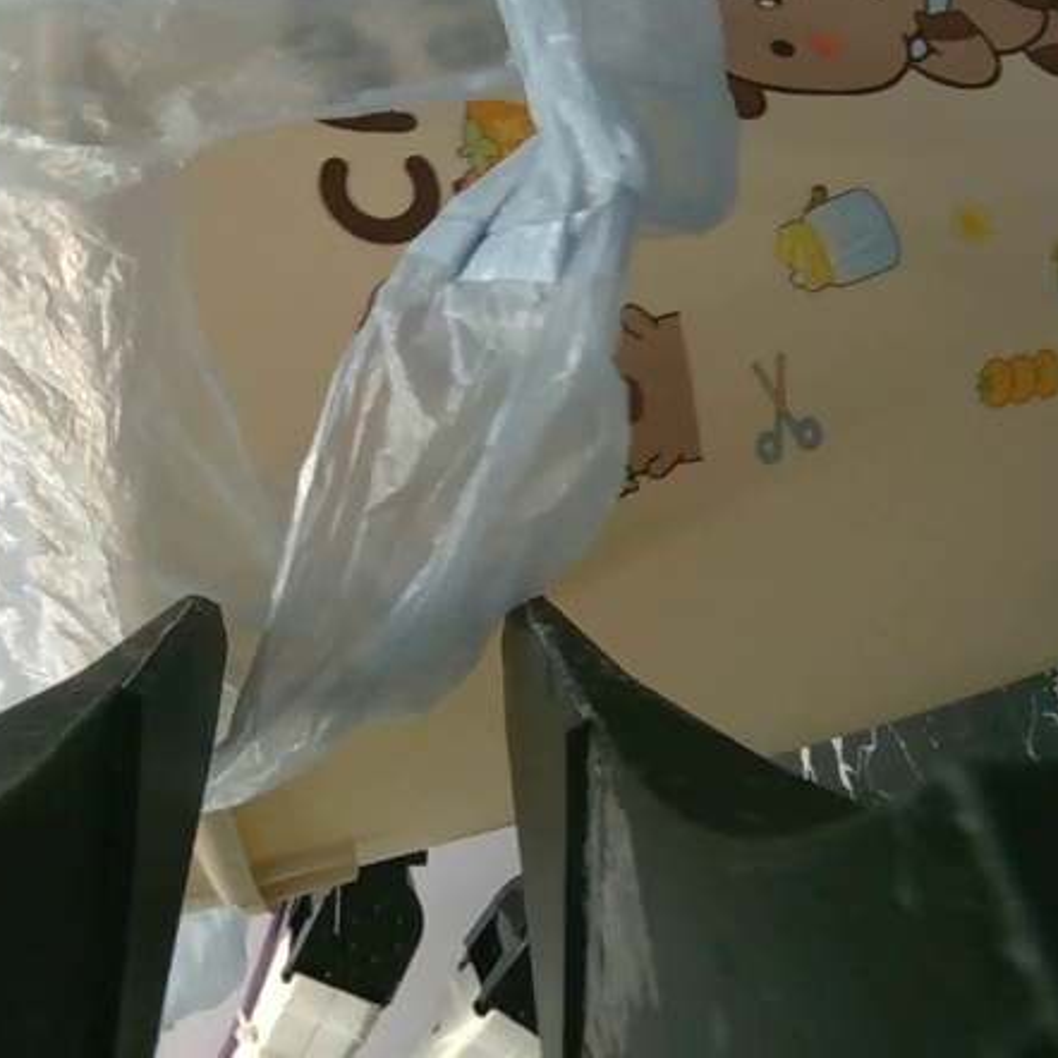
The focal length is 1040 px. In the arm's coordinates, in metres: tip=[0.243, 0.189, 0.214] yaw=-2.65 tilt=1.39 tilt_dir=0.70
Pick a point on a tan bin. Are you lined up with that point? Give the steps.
Tan bin: at (941, 362)
Spot straight below the gripper: (356, 616)
Offset right in the image ~ -0.034 m (measured parallel to the ground, though from here the point appears right of the landing spot)
Offset up in the image ~ -0.013 m (measured parallel to the ground, though from here the point appears above the landing spot)
Image right, in the arm's axes = (cos(yaw), sin(yaw)) = (cos(-2.65), sin(-2.65)) = (-0.882, -0.472)
Image up, in the arm's axes = (-sin(yaw), cos(yaw)) = (0.472, -0.882)
Move = offset right * image right + offset up * image up = -0.034 * (-0.882, -0.472) + (-0.013) * (0.472, -0.882) = (0.024, 0.028) m
New position = tip + move = (0.243, 0.189) + (0.024, 0.028) = (0.267, 0.217) m
Length of the move = sqrt(0.024**2 + 0.028**2) = 0.037 m
Lined up (within 0.02 m)? 0.037 >= 0.02, so no
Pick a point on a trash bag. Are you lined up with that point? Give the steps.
Trash bag: at (173, 29)
Spot straight below the gripper: (356, 616)
Offset right in the image ~ -0.104 m
Offset up in the image ~ 0.022 m
Image right, in the arm's axes = (cos(yaw), sin(yaw)) = (cos(-2.65), sin(-2.65)) = (-0.882, -0.472)
Image up, in the arm's axes = (-sin(yaw), cos(yaw)) = (0.472, -0.882)
Move = offset right * image right + offset up * image up = -0.104 * (-0.882, -0.472) + 0.022 * (0.472, -0.882) = (0.102, 0.030) m
New position = tip + move = (0.243, 0.189) + (0.102, 0.030) = (0.345, 0.219) m
Length of the move = sqrt(0.102**2 + 0.030**2) = 0.106 m
Lined up (within 0.02 m)? 0.106 >= 0.02, so no
